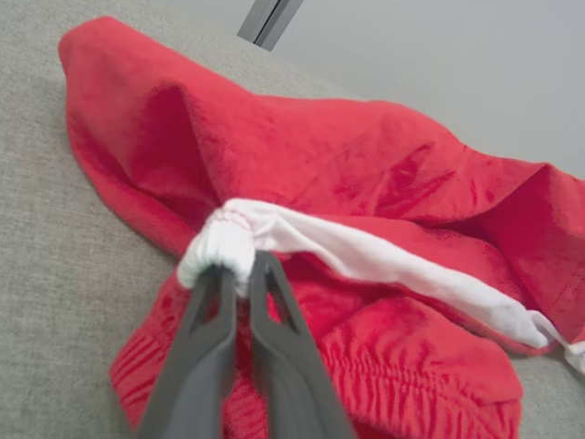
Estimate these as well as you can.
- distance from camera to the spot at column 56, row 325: 12.1 cm
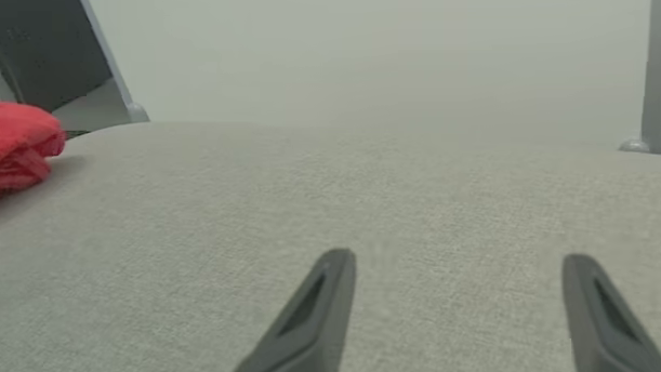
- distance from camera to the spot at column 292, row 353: 8.3 cm
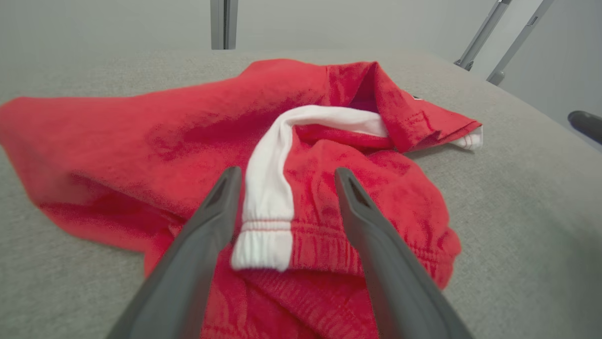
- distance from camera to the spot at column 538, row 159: 27.8 cm
